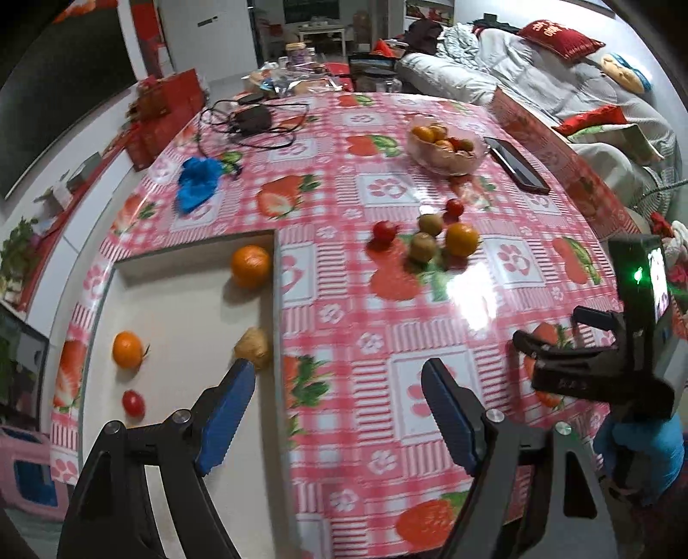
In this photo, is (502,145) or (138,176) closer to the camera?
(502,145)

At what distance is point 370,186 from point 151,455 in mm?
325

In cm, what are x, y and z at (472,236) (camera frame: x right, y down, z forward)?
(12.9, -5.5, 22.4)

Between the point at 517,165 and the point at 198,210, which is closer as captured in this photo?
the point at 198,210

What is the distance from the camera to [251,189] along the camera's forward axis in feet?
1.03

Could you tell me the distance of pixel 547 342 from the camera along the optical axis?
151mm

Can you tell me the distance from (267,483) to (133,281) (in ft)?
0.85

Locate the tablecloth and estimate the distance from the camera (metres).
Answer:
(364, 317), 0.216 metres

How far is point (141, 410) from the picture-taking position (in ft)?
0.53

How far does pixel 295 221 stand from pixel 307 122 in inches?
11.43

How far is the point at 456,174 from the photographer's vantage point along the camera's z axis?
31.1 centimetres

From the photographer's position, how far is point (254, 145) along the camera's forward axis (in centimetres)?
39.0

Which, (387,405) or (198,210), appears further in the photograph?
(198,210)

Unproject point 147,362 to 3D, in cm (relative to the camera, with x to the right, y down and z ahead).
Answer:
(-17.8, 6.5, 19.4)

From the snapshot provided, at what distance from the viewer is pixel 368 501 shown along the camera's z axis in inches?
5.55

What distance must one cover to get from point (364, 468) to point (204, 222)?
310mm

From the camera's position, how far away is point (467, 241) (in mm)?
226

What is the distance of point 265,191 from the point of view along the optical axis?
12.22 inches
